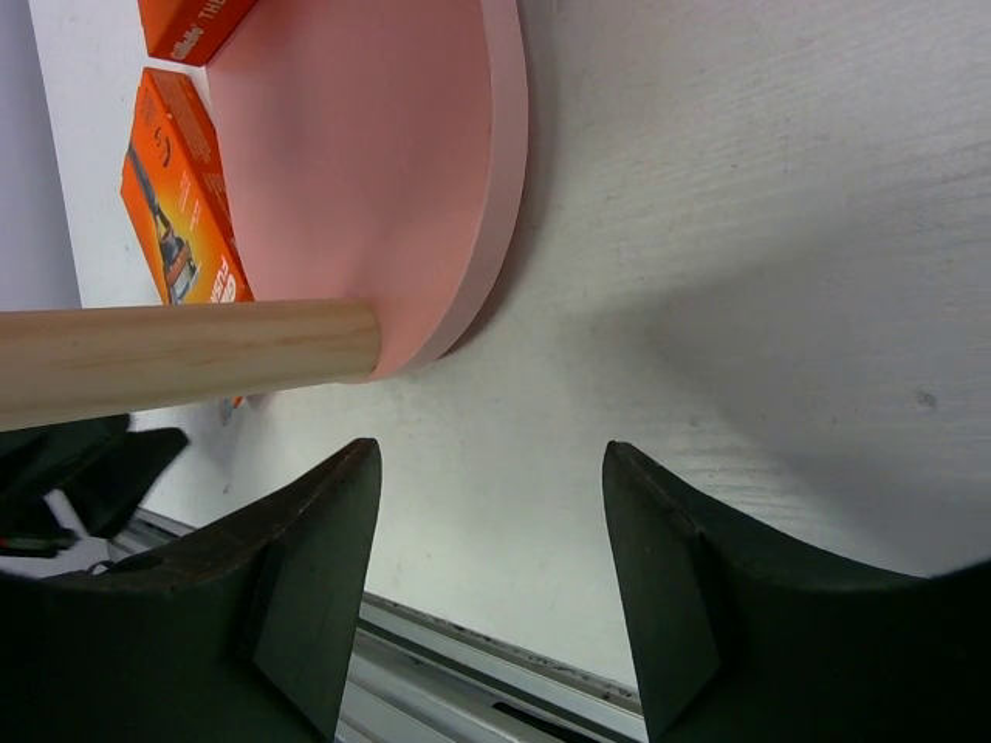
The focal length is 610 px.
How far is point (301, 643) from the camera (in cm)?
9.3
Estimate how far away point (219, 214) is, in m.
0.317
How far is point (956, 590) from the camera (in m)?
0.039
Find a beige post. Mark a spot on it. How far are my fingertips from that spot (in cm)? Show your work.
Where the fingertips would meet: pixel (480, 446), depth ≈ 14.9 cm
Beige post: pixel (73, 364), depth ≈ 15.1 cm
Forward = object depth - fingertip depth = 15.1 - 14.9 = 0.2 cm
Right of the fingertips ≈ -10.2 cm
Down from the fingertips ≈ -2.0 cm
Distance = sqrt(forward^2 + right^2 + down^2) = sqrt(0.2^2 + (-10.2)^2 + (-2.0)^2) = 10.4 cm
